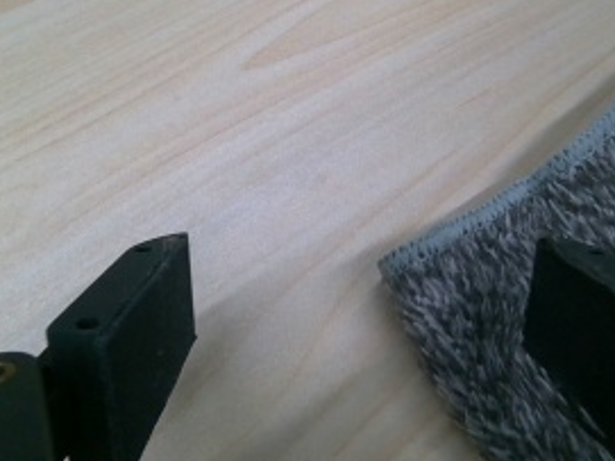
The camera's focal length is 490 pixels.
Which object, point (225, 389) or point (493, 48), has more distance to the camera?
point (493, 48)
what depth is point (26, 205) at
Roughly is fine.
12 cm
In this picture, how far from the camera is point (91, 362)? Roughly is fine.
6 cm
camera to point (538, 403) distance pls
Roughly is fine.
9 cm
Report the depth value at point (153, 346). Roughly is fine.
8 cm
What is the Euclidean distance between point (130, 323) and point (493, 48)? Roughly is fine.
14 cm
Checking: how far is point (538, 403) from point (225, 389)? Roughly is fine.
7 cm
